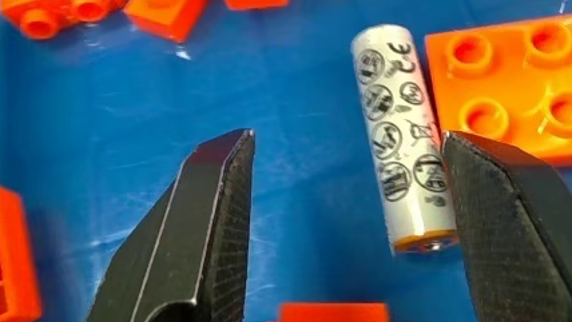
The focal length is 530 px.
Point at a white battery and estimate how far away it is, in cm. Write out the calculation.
Pixel: (402, 130)
Endpoints: (381, 25), (427, 252)
Size in pixels = √((427 − 381)² + (252 − 25)²) = 232 px
Real size ≈ 5.3 cm
Depth = focal length × real size ÷ size in pixels = 530 × 5.3 ÷ 232 = 12.1 cm
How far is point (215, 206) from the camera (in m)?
0.072
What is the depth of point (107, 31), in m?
0.165
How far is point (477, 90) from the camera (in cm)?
11.4
